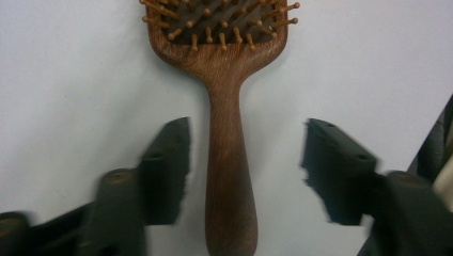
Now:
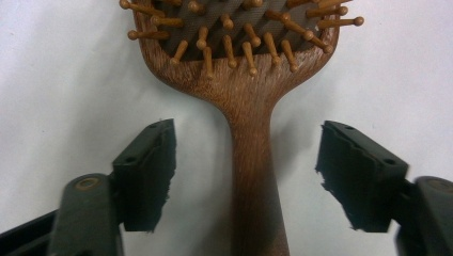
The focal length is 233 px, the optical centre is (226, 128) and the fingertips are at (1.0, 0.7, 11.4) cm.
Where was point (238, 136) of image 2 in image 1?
[214, 100]
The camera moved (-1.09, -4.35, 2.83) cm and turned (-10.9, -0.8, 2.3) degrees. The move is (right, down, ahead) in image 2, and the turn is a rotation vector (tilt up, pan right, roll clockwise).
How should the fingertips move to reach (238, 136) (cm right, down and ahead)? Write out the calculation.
In image 1: (214, 100)
Lens distortion: small
With the camera's turn undone = (214, 100) rotated by (10.9, 0.8, -2.3) degrees = (215, 54)
Disparity in y = 54 - 136 = -82 px
Pixels from centre = 54 - 128 = -74 px
Depth = (focal length × move down - pixels from centre × move ahead) / disparity = (233 × (-4.35) - (-74) × 2.83) / (-82) = (-1013.55 - (-209.42)) / (-82) = -804.13 / (-82) = 9.8 cm
Right of the camera = (x - centre x) × depth / focal length = (238 - 226) × 9.8 / 233 = 0.5 cm
Down from the camera = (y - centre y) × depth / focal length = (136 - 128) × 9.8 / 233 = 0.3 cm
Offset = (right, down, depth) - fingertips = (0.5, 0.3, 9.8) - (1.0, 0.7, 11.4) = (-0.5, -0.4, -1.6) cm
Between the fingers? yes
